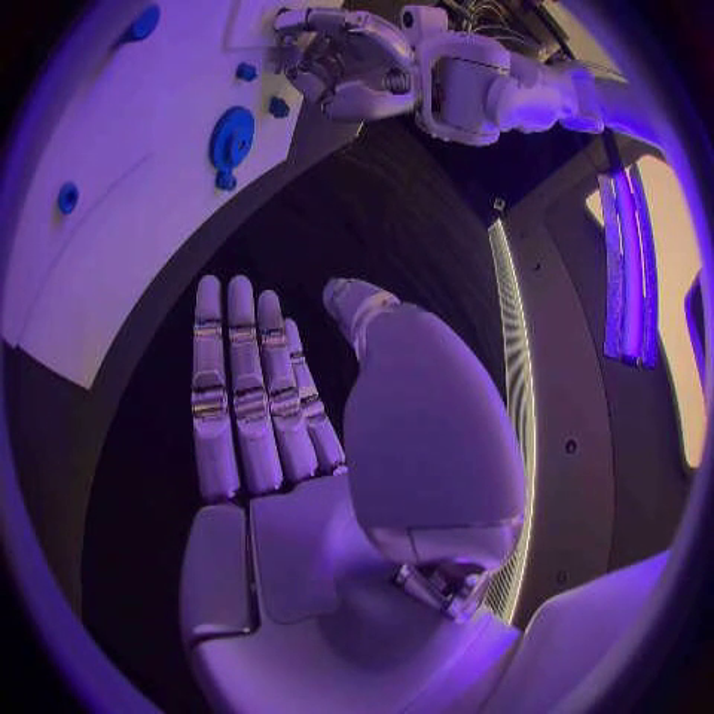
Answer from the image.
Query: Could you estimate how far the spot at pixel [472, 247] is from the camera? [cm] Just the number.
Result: 155
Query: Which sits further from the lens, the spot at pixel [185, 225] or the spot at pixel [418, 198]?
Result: spot at pixel [418, 198]
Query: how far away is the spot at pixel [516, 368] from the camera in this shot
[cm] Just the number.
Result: 117
